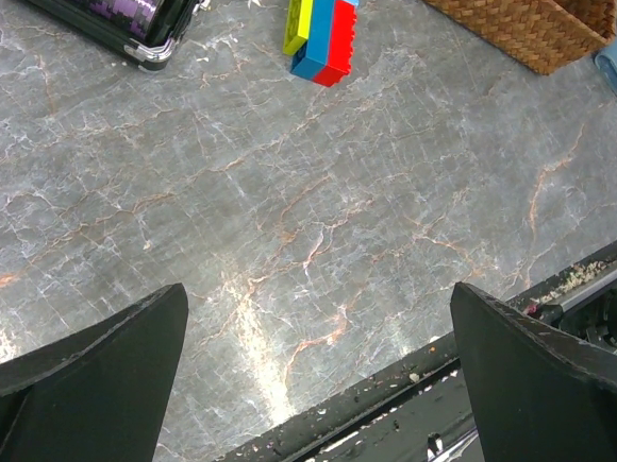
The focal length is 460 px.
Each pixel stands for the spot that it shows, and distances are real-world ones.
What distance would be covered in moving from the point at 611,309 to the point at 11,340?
0.575 meters

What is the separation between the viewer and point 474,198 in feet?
1.531

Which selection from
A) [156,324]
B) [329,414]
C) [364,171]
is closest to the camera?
[156,324]

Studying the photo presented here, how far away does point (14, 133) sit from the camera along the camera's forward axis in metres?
0.299

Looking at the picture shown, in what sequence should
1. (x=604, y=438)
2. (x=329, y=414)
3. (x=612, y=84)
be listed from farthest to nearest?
(x=612, y=84), (x=329, y=414), (x=604, y=438)

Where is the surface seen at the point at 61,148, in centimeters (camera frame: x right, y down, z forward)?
(-16.3, -5.5, 31.0)

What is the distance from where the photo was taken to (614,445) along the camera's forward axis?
6.5 cm

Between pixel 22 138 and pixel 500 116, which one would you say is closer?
pixel 22 138

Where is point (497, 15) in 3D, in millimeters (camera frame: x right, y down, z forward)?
(190, -217, 456)

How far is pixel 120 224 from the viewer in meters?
0.320

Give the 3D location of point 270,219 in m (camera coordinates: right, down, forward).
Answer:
(-0.030, -0.009, 0.367)

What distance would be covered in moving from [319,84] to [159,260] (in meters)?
0.202

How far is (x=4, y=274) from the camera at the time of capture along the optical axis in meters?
0.287

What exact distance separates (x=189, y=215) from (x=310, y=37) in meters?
0.169

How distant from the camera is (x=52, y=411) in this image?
75 millimetres

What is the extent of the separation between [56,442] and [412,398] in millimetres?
373

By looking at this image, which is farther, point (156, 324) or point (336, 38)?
point (336, 38)

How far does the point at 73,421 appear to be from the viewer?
0.082 metres

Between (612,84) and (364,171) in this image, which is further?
(612,84)

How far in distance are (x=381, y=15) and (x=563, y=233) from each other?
1.043ft

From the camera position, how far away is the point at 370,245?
0.405 meters

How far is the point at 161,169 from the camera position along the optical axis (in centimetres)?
33.6

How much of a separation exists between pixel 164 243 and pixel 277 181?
0.101 meters
